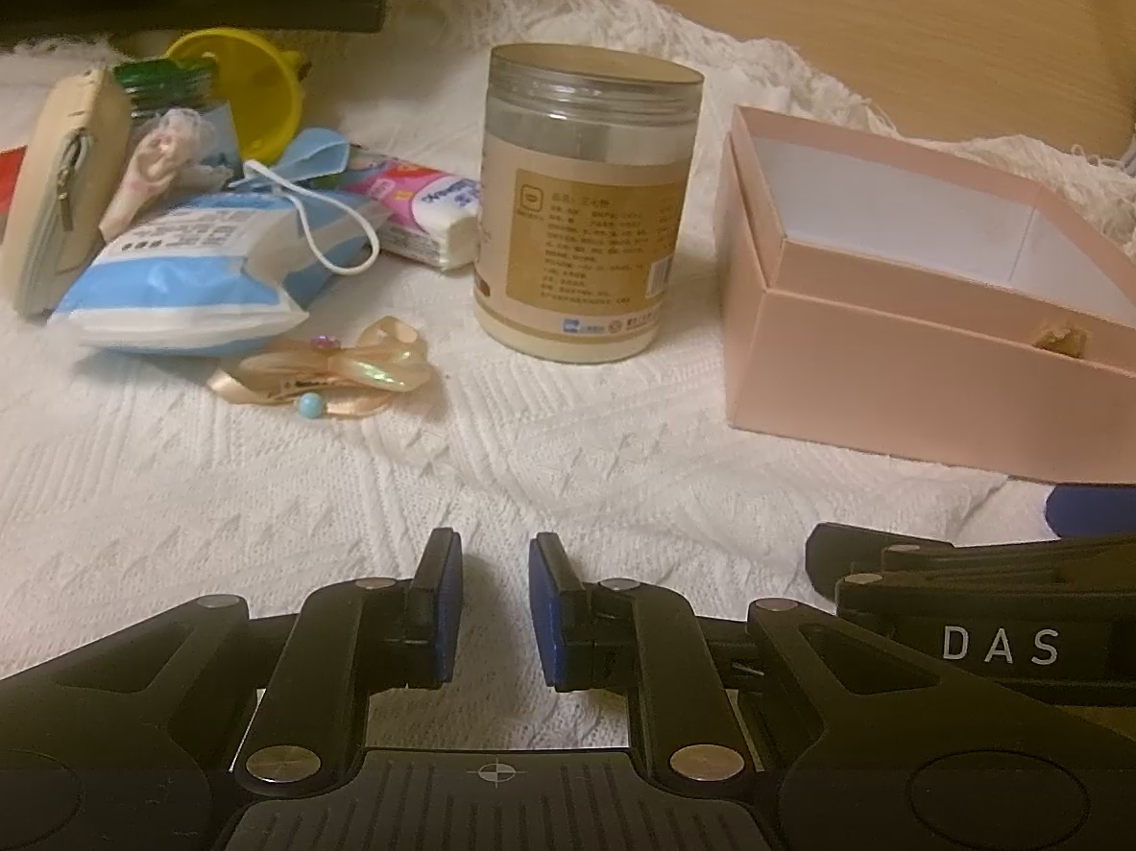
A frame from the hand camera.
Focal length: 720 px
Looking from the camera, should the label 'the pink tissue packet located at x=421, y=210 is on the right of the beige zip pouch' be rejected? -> no
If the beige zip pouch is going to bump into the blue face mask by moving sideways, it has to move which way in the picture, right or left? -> right
